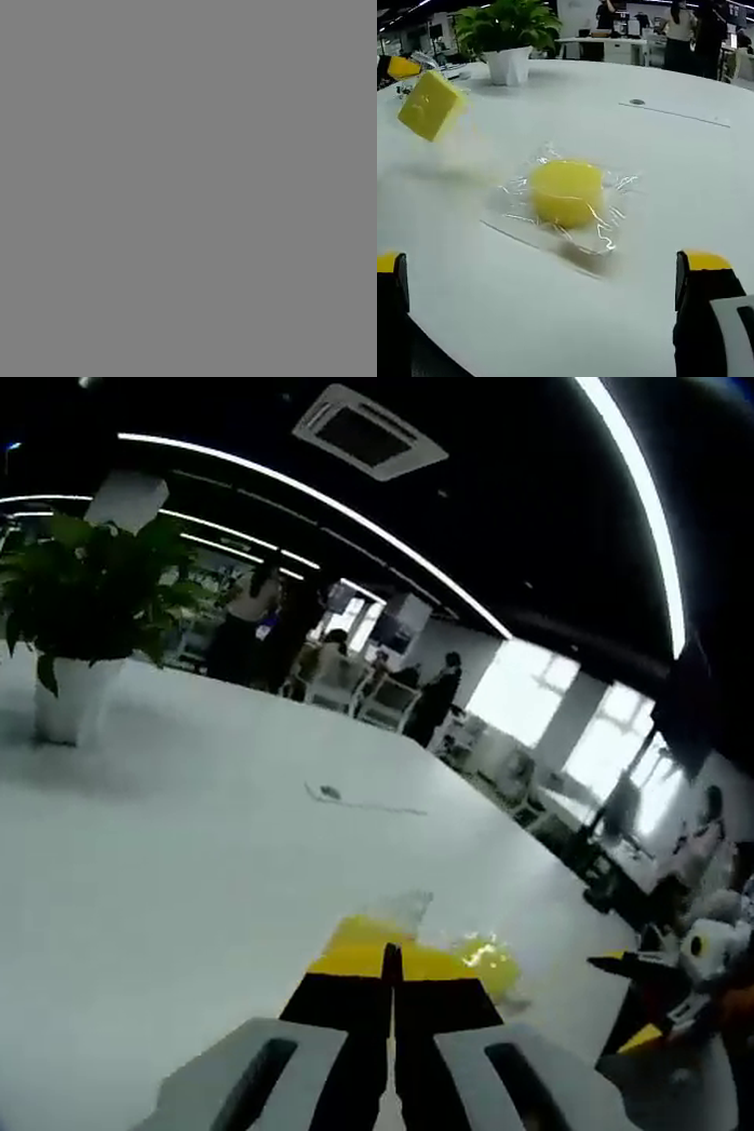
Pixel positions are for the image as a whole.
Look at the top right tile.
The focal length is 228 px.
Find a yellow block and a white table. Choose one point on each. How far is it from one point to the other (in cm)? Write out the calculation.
Yellow block: at (565, 190), depth ≈ 22.6 cm
White table: at (714, 192), depth ≈ 24.2 cm
Difference in the image plane ≈ 21.2 cm
Depth difference = 24.2 - 22.6 = 1.6 cm
Distance = sqrt(difference in the image plane^2 + depth difference^2) = sqrt(21.2^2 + 1.6^2) = 21.3 cm
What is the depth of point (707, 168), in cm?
28.6
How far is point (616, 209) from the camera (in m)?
0.247
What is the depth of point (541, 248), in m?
0.213
